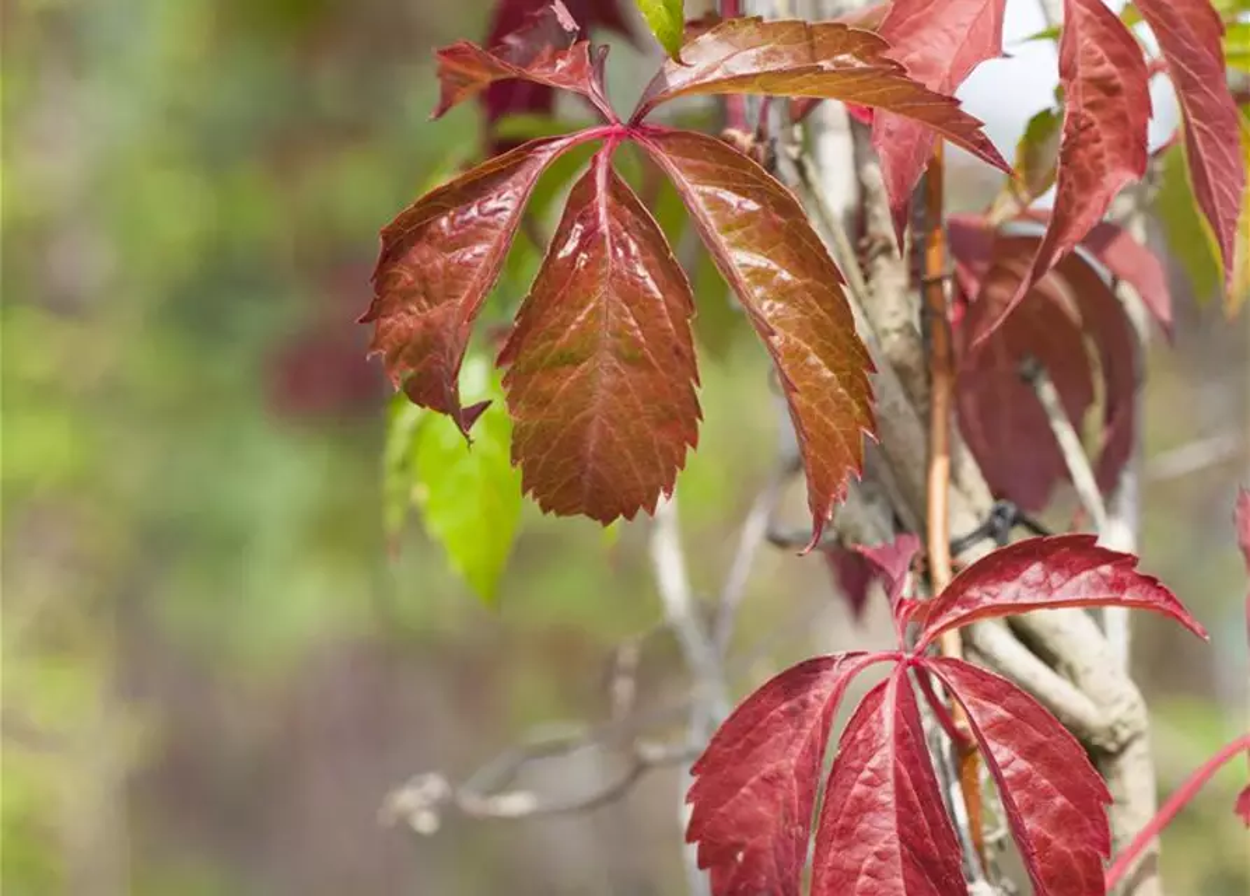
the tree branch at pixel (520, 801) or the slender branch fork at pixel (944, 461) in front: the slender branch fork
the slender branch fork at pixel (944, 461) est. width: 0.2 inches
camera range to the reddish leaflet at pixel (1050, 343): 16.3 inches
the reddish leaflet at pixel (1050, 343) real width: 1.5 inches
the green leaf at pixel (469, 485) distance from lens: 17.8 inches
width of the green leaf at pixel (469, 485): 1.0 inches
